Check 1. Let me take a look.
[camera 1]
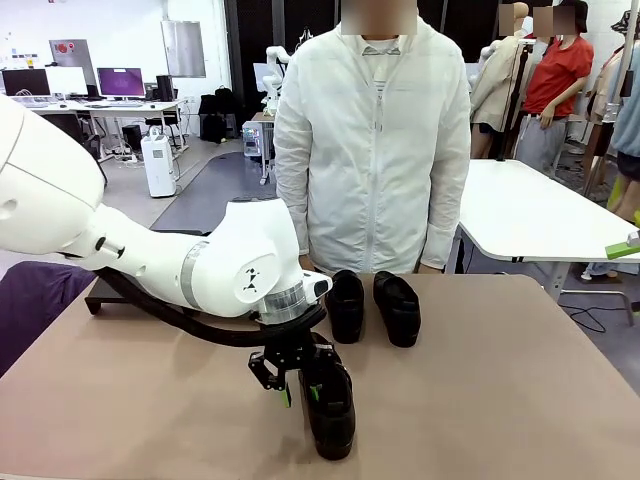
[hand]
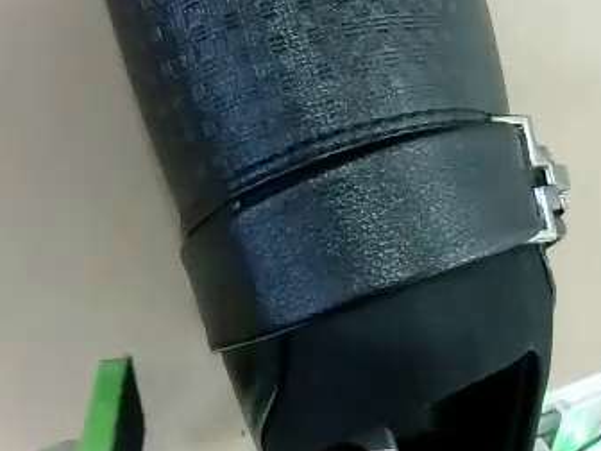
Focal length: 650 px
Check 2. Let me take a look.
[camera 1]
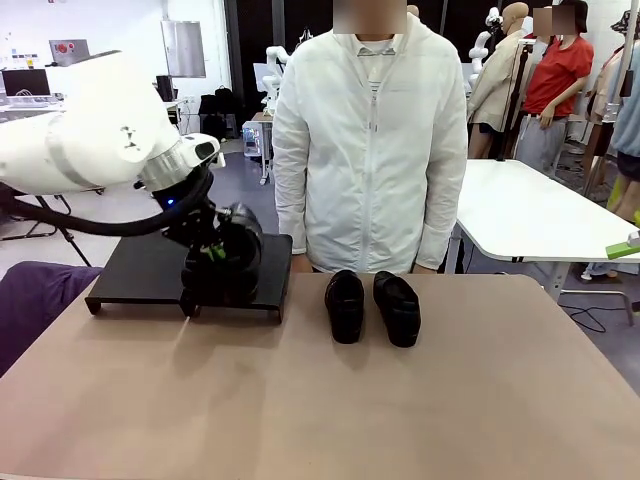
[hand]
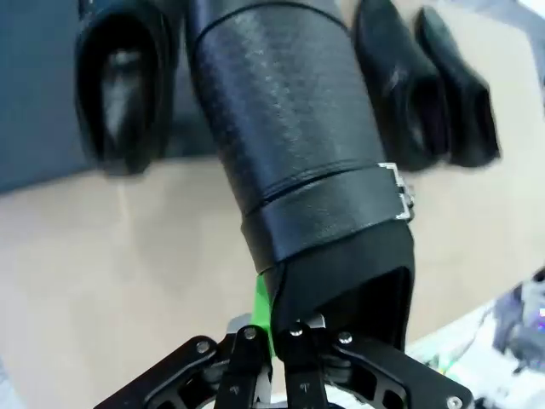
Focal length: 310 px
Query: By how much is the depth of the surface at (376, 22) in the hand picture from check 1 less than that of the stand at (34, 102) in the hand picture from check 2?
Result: 124mm
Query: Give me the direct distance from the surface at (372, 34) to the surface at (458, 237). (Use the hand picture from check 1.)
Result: ~36mm
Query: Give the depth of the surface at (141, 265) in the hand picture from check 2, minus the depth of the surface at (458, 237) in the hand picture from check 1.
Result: 248mm
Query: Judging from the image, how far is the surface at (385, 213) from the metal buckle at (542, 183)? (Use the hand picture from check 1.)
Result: ~36mm
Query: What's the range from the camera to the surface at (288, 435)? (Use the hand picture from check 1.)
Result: ~117mm
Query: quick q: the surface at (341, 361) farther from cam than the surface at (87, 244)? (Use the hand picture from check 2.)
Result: no
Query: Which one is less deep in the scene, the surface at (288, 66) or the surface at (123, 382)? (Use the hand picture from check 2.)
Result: the surface at (288, 66)
